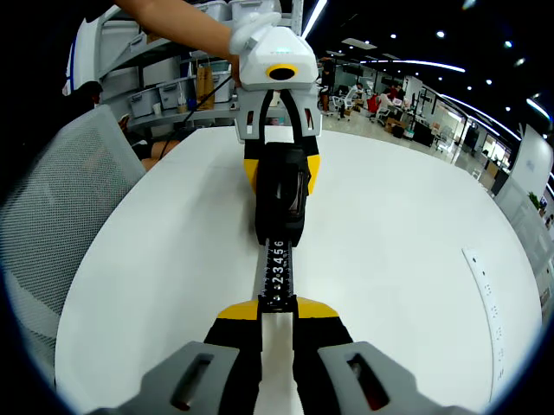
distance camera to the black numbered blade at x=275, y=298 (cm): 11
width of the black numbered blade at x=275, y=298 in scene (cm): 2
